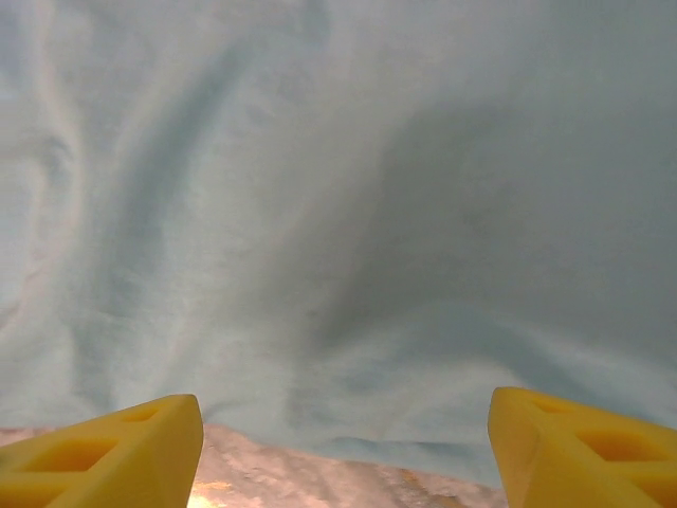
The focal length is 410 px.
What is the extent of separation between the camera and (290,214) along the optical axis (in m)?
0.186

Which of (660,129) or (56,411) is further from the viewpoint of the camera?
(56,411)

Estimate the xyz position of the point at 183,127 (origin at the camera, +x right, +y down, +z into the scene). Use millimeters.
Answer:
(-76, -62, 200)

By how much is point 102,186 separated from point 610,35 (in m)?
0.241

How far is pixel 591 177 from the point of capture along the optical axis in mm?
167

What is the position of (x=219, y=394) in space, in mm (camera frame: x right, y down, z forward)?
(-53, 62, 181)

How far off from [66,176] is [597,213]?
24.6cm

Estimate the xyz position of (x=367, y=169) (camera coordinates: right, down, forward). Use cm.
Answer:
(1.2, -3.7, 18.3)

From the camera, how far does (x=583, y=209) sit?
167 mm

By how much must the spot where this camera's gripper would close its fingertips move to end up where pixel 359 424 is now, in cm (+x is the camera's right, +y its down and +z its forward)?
(0.7, 3.5, 7.8)

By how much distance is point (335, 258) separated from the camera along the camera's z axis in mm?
181

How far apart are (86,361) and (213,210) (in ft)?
0.306

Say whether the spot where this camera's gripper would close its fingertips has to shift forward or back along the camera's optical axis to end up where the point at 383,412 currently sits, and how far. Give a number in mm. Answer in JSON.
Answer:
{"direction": "forward", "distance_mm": 77}

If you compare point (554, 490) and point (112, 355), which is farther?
point (112, 355)

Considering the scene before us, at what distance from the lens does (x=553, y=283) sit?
0.165 m

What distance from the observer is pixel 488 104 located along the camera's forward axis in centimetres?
17.8

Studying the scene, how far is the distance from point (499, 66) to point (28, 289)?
0.806ft

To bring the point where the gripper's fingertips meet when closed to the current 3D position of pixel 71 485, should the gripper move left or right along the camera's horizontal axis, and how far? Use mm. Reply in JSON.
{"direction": "left", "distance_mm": 39}

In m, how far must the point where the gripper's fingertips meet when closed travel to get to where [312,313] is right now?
0.088

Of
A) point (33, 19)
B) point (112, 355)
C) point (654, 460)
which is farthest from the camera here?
point (33, 19)

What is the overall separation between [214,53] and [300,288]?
124 mm

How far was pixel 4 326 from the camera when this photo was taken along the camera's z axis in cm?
20.1

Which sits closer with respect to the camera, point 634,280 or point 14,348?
point 634,280

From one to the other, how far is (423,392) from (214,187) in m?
0.130

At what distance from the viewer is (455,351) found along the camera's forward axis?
169 millimetres

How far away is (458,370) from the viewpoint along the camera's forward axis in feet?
0.549

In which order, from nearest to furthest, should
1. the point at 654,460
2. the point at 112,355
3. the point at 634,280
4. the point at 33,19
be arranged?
1. the point at 654,460
2. the point at 634,280
3. the point at 112,355
4. the point at 33,19
